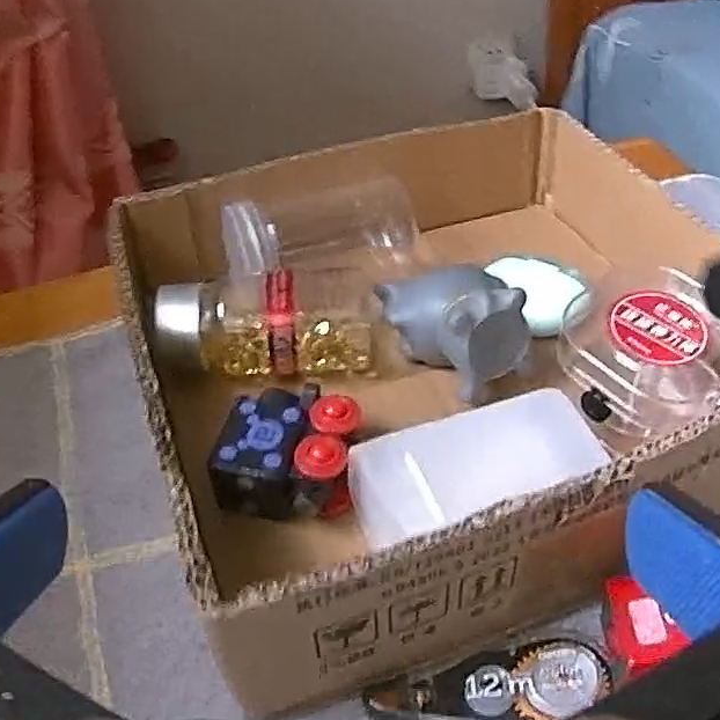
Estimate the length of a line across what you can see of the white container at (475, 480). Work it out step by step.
Real size ≈ 8.8 cm
Opposite edges: (354, 502), (587, 423)
Apparent size = √((587 − 354)² + (502 − 423)²) = 246 px
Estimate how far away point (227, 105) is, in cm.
125.0
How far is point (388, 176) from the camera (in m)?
0.448
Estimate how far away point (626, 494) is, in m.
0.261
